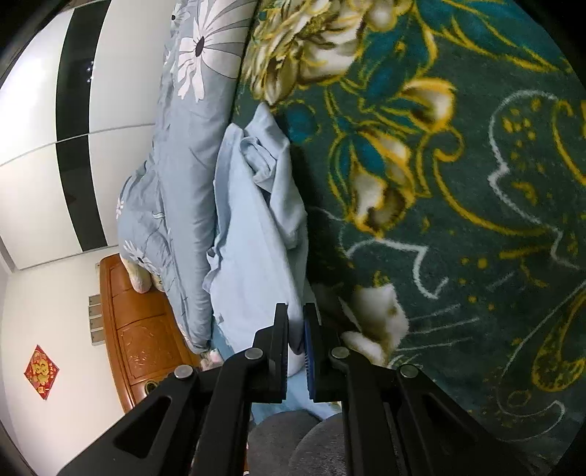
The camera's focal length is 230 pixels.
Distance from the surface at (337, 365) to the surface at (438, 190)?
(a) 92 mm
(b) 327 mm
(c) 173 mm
(a)
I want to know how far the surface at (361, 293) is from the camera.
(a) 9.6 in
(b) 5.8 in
(b)
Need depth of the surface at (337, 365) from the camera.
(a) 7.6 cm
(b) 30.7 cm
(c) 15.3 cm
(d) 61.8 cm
(a)
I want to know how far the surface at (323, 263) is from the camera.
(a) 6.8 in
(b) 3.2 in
(a)
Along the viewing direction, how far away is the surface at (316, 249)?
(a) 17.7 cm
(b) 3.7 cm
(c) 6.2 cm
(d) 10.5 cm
(a)
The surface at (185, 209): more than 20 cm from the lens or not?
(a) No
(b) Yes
(b)
